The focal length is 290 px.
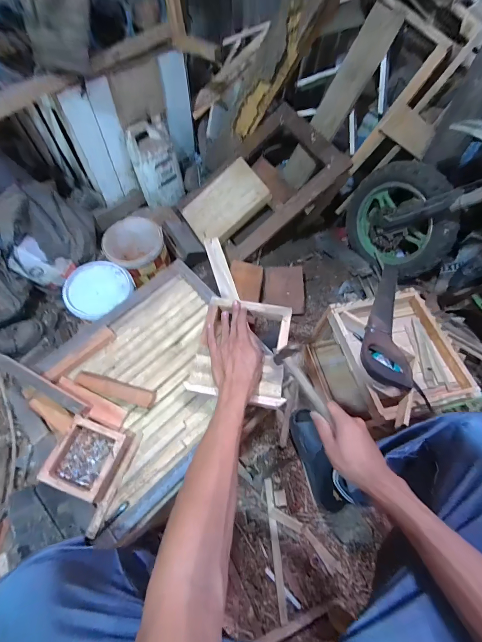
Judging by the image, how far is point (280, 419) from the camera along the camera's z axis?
32.14 inches

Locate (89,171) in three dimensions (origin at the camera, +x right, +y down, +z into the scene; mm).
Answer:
(-551, -541, 1061)

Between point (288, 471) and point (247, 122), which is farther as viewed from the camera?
point (247, 122)

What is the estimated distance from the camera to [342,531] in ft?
2.278

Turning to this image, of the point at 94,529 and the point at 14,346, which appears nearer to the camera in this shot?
the point at 94,529

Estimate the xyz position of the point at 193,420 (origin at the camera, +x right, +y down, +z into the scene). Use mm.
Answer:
(-80, 170, 496)

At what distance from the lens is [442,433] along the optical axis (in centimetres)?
40.1

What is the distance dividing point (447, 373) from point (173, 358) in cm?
60.3

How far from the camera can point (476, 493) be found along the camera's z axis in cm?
34.3

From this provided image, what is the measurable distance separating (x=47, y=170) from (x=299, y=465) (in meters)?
1.480

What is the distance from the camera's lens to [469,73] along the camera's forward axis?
77.7 centimetres

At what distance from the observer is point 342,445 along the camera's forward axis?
1.282ft

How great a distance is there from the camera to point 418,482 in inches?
16.62

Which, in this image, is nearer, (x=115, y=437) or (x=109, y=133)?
(x=115, y=437)

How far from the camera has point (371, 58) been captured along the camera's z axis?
87.3 centimetres

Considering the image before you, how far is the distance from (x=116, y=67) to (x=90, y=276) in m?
0.677

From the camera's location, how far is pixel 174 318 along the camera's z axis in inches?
23.05

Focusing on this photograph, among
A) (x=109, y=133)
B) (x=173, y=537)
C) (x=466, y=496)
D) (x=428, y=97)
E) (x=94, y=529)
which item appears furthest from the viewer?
(x=109, y=133)

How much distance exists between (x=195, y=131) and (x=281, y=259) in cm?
74.0

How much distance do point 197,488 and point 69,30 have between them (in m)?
1.099

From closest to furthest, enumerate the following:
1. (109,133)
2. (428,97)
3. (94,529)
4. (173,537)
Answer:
(173,537) < (94,529) < (428,97) < (109,133)

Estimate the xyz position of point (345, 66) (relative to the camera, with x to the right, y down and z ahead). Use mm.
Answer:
(325, -792, 909)

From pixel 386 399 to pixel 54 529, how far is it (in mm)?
784
